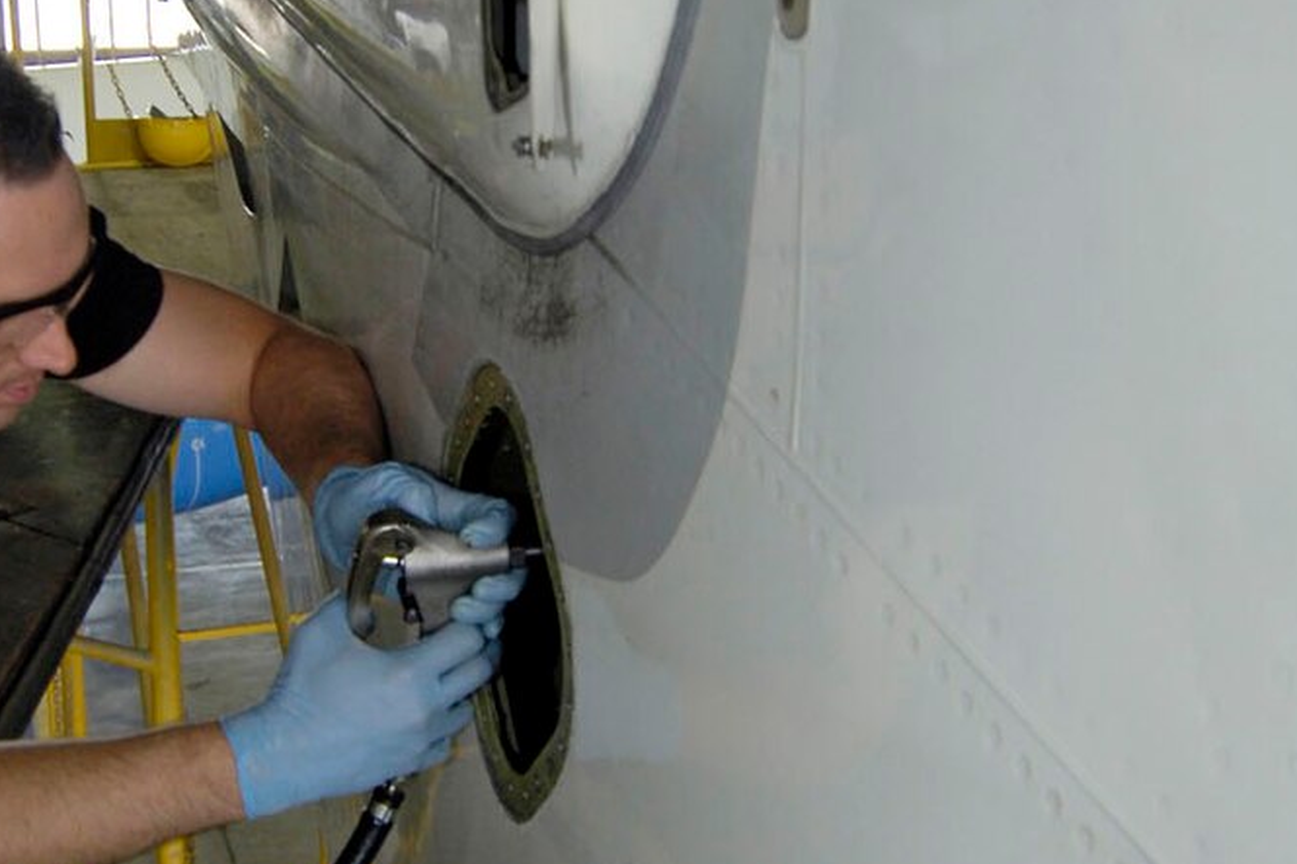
The blue nitrile glove @ (352, 710) is approximately 0.4ft in width.
The longest side of the open access port is approximately 0.9ft.
